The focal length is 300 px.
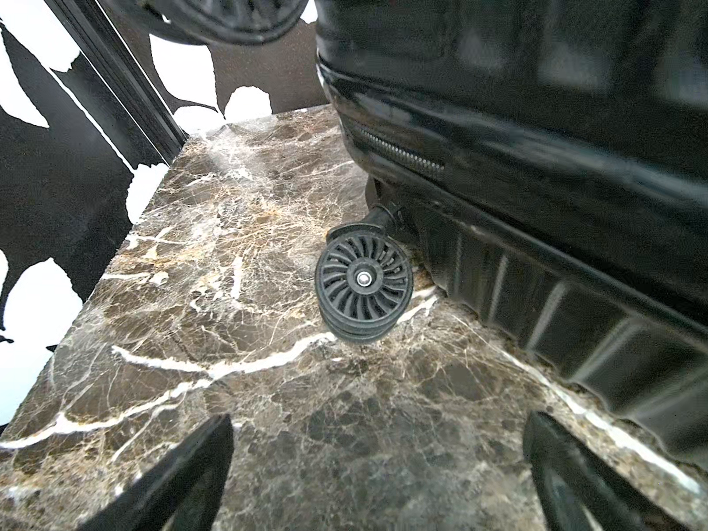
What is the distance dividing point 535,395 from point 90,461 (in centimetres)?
24.4

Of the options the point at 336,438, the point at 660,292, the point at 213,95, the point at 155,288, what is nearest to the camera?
the point at 660,292

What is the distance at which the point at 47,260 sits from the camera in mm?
292

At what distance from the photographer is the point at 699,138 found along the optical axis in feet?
0.151

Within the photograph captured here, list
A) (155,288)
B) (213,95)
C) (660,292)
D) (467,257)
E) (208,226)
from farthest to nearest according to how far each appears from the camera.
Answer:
(213,95)
(208,226)
(155,288)
(467,257)
(660,292)

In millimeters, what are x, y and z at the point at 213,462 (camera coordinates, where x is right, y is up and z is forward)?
(-40, -53, 90)

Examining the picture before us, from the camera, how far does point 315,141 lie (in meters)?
0.331

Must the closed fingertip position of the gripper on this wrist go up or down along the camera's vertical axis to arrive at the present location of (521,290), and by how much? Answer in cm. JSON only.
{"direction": "up", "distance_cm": 3.9}

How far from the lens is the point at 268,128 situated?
0.374 meters

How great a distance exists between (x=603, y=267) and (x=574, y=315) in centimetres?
2.7

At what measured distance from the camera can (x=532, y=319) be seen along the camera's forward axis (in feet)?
0.382

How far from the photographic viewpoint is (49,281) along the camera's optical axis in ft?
0.953

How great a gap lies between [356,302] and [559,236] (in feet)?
0.327

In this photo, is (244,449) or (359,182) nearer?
(244,449)

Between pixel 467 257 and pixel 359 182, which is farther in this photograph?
pixel 359 182

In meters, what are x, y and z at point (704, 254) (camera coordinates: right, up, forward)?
(0.068, 0.002, 0.052)

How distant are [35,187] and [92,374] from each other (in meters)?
0.190

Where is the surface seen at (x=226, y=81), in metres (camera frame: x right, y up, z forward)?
(-0.158, 0.218, 0.384)

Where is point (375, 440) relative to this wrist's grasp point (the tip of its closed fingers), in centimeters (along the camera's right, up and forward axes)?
(0.4, -3.4, 5.5)

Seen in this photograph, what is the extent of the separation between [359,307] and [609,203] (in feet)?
0.371

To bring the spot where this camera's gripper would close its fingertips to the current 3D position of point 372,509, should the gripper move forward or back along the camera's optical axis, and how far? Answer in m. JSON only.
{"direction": "forward", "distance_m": 0.040}

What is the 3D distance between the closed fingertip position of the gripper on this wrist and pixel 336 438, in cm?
7.1

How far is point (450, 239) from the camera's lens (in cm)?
13.0

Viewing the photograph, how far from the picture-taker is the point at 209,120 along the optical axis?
0.419 meters

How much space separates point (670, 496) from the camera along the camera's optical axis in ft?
0.370

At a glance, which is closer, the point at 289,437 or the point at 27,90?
the point at 289,437

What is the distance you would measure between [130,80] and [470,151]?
1.524 feet
